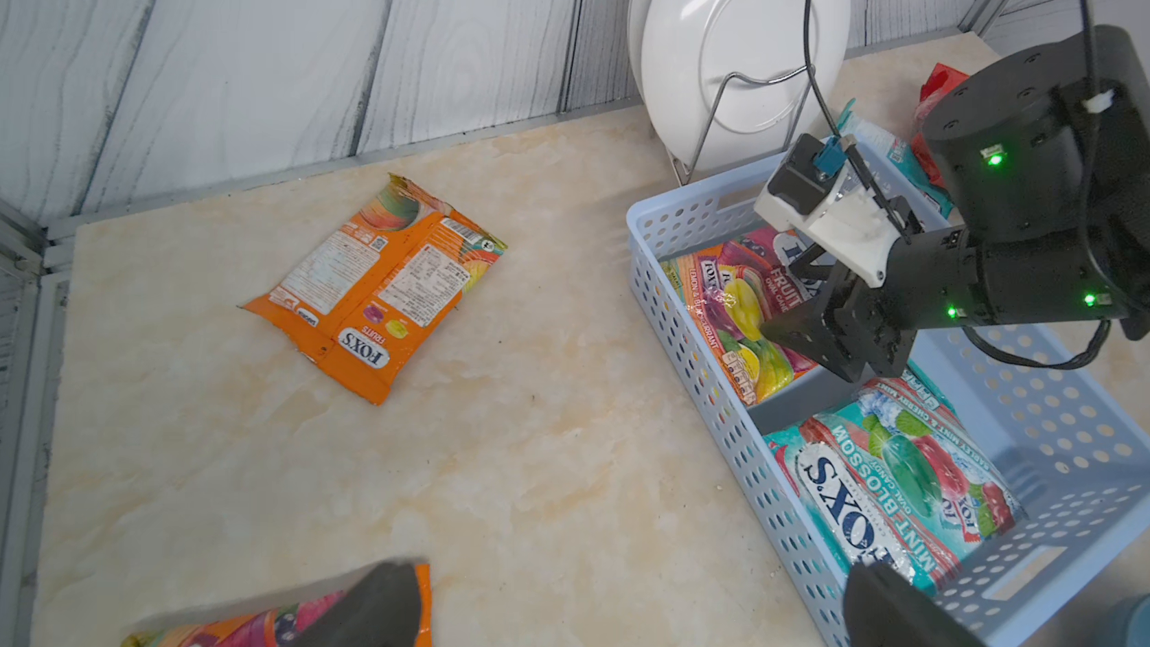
Input: Is the orange candy bag at <375, 287> narrow enough for a 320 millimetres grip? (Y/N)
Output: Y
Input: If the robot picked up the light blue basket at <1094, 482>, which way would it have to carry it in the image to reach the orange candy bag at <375, 287>, down or up?
Output: Up
Input: Looking at the picture, would you say the light blue basket at <1094, 482> is left or right of the orange candy bag at <375, 287>?
Output: Right
